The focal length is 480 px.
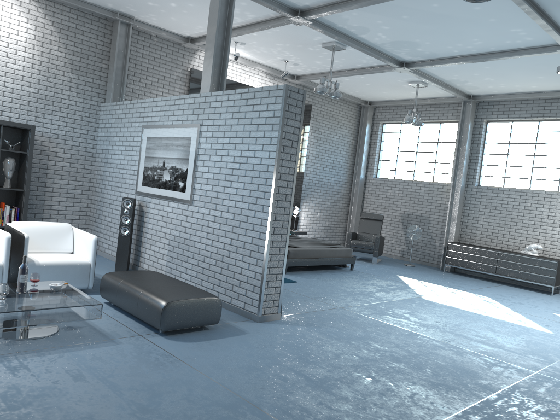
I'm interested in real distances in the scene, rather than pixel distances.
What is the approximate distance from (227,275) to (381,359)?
199 centimetres

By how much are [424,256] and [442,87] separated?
4072mm

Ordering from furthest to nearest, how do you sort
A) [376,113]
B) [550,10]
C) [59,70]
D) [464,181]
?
[376,113] > [464,181] > [59,70] > [550,10]

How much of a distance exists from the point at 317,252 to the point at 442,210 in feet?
14.0

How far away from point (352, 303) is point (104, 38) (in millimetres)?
5929

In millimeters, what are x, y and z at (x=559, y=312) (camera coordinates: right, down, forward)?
(4415, 1618, 7655)

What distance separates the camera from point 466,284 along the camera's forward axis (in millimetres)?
9400

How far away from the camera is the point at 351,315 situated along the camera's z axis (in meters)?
5.87

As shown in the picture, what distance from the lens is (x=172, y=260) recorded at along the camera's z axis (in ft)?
20.9

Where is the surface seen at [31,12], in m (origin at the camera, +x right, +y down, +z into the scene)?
(-3.75, -2.99, 7.34)

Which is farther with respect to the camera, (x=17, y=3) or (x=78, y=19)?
(x=78, y=19)

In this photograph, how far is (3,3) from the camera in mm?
7073

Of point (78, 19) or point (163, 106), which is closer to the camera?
point (163, 106)

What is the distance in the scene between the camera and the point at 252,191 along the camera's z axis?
5.28 m

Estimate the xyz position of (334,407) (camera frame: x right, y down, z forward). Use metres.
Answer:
(0.37, 1.34, 3.28)

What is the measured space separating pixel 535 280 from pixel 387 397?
23.8ft

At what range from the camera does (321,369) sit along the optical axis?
3.95 metres

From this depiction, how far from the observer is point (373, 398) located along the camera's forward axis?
3.50 m

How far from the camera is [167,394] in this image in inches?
125

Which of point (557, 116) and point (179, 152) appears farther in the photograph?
point (557, 116)

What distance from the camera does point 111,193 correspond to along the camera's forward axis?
7.75m

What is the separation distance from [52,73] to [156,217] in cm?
308

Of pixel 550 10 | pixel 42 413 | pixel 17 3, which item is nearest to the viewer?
pixel 42 413
